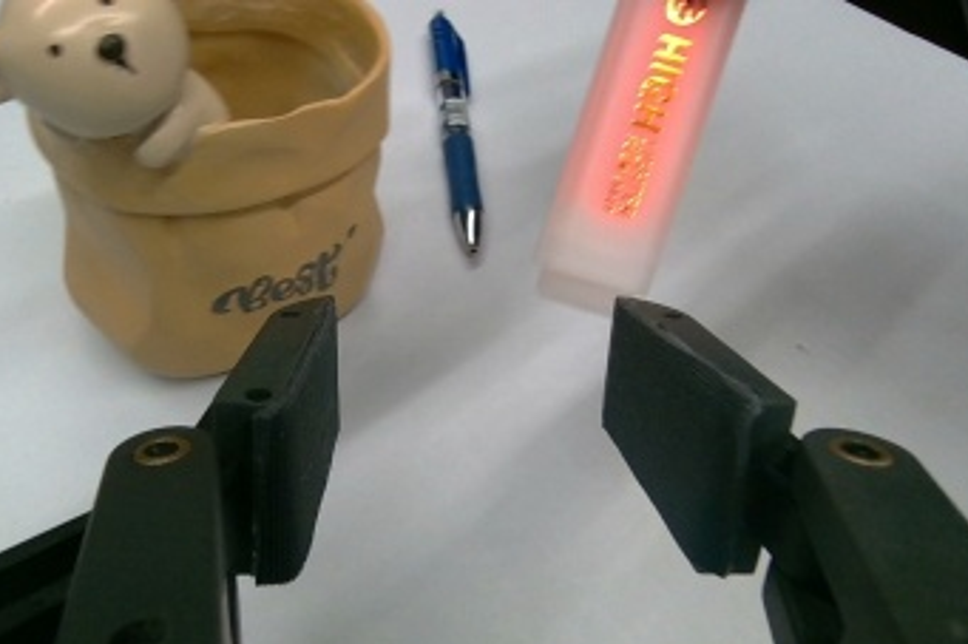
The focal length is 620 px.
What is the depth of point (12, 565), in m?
0.06
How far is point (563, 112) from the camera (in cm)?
26.8
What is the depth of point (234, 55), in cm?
16.3
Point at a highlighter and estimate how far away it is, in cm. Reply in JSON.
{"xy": [645, 106], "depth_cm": 12.4}
